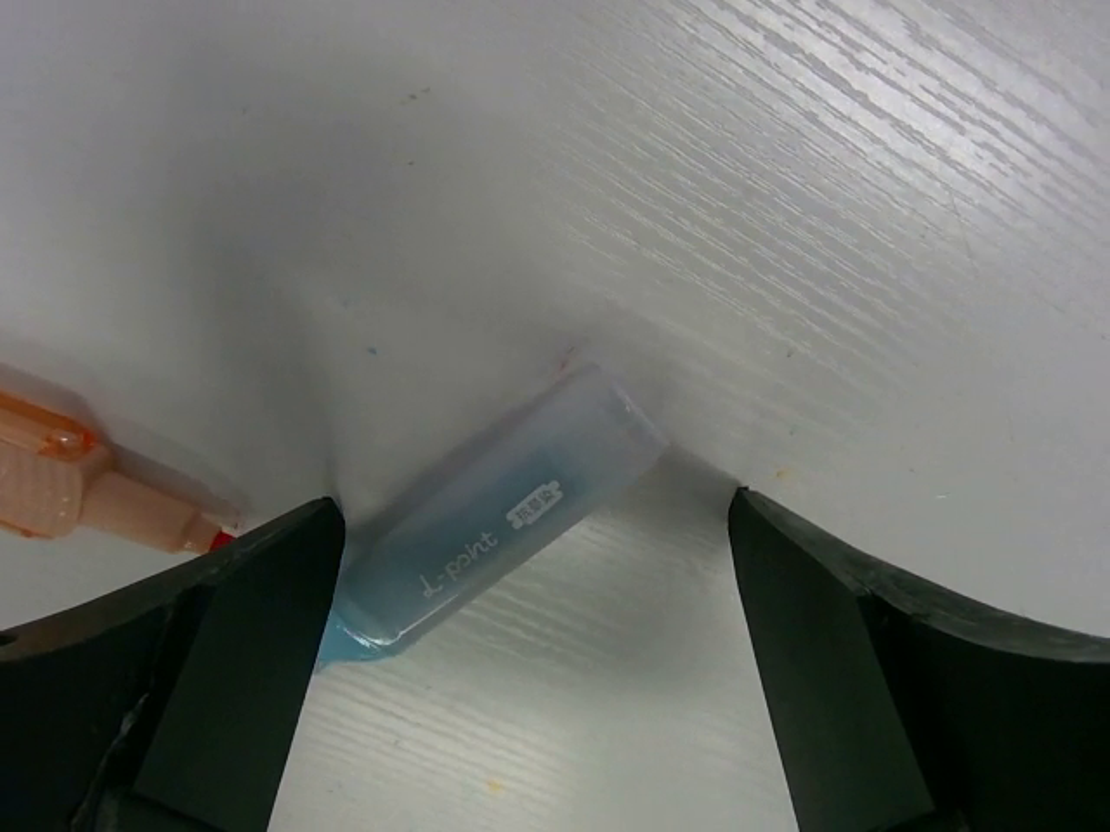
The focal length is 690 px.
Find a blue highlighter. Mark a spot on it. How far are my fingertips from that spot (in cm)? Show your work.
Where the fingertips would meet: pixel (534, 510), depth ≈ 14.9 cm
Blue highlighter: pixel (576, 446), depth ≈ 14.4 cm
Forward = object depth − fingertip depth = 14.4 − 14.9 = -0.5 cm
Right of the fingertips ≈ 0.9 cm
Down from the fingertips ≈ -1.4 cm
Total distance = √(forward² + right² + down²) = √((-0.5)² + 0.9² + (-1.4)²) = 1.7 cm
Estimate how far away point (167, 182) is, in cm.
12.2
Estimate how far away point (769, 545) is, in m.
0.123
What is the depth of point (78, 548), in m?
0.153
